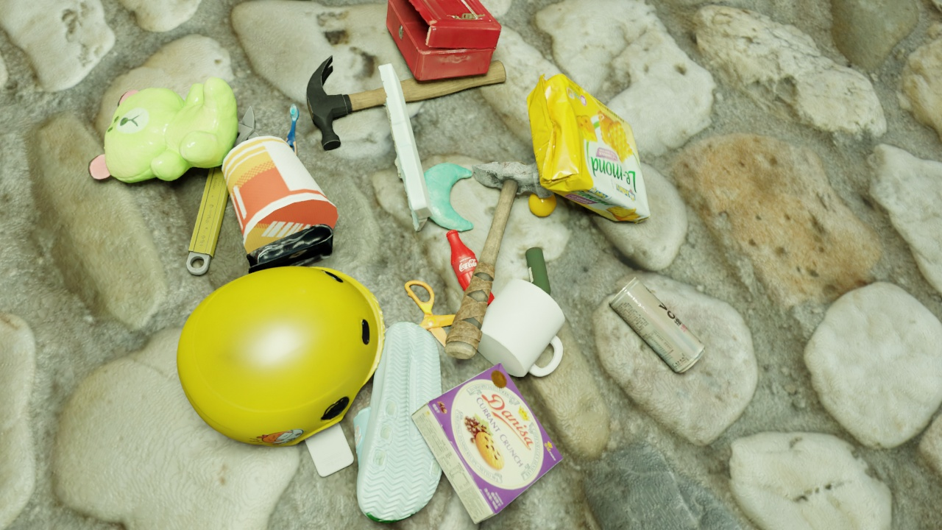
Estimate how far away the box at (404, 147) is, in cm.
90.5
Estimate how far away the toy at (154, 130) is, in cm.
89.0
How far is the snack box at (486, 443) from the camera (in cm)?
80.8
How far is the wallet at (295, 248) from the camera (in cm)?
86.9
